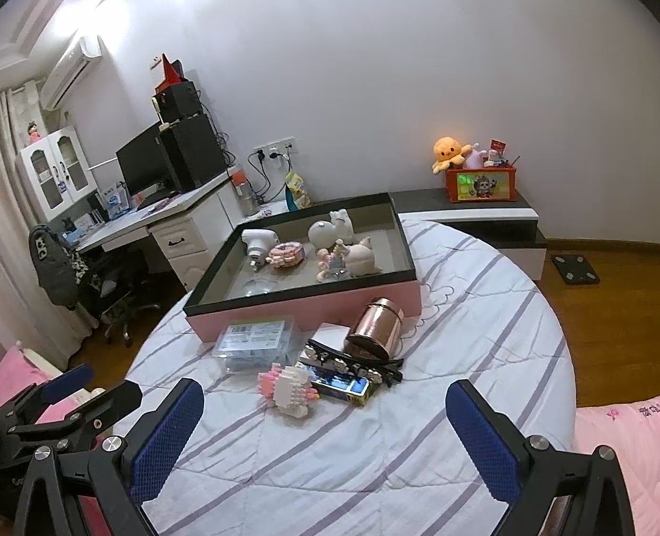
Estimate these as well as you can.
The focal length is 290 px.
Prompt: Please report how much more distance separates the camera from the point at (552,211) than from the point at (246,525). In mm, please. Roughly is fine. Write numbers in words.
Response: One thousand one hundred twenty-one millimetres

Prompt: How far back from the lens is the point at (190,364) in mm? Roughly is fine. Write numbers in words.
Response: Three hundred twenty millimetres

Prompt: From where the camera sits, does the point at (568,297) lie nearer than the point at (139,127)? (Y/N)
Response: Y

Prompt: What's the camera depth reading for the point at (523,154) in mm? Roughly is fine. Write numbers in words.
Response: One thousand one hundred seventy-three millimetres

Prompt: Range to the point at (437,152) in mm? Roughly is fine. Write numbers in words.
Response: One thousand one hundred eighty-four millimetres

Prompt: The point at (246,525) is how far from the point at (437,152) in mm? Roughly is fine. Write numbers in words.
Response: One thousand three hundred seventy-six millimetres

